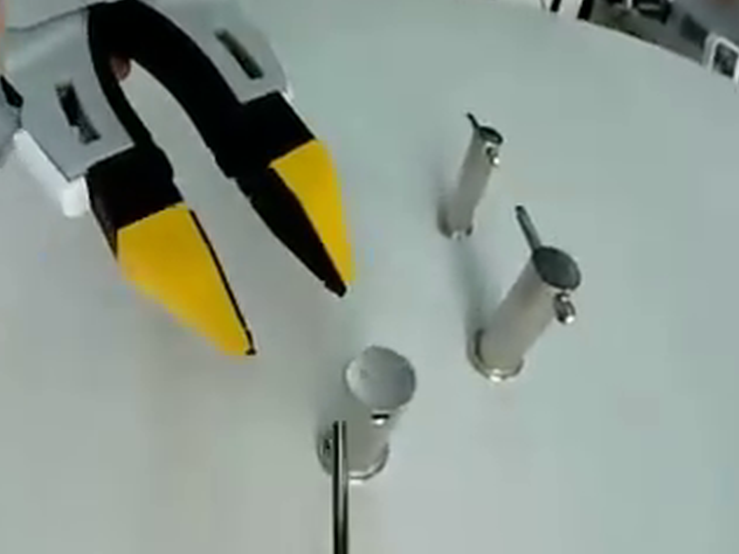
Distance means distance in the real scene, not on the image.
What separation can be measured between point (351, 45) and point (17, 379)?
337mm

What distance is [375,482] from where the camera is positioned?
0.169 m

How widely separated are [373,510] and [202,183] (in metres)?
0.186

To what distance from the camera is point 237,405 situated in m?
0.180

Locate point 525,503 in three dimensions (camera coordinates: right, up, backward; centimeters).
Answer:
(6.3, -8.5, -17.1)

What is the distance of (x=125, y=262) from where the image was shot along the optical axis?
118 mm

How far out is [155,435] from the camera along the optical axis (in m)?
0.167

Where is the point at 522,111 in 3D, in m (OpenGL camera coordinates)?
(0.115, 0.127, -0.345)

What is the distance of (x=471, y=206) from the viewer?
0.233m

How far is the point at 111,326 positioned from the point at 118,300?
1.4 centimetres

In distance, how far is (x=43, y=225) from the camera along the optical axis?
0.737 feet

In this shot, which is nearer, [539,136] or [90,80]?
[90,80]

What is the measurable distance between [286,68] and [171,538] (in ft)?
1.026

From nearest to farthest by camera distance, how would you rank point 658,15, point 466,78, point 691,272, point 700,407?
point 700,407 < point 691,272 < point 466,78 < point 658,15

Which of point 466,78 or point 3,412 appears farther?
point 466,78

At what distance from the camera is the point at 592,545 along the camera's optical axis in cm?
16.3

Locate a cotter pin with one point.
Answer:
(337, 508)

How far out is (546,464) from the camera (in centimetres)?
18.3
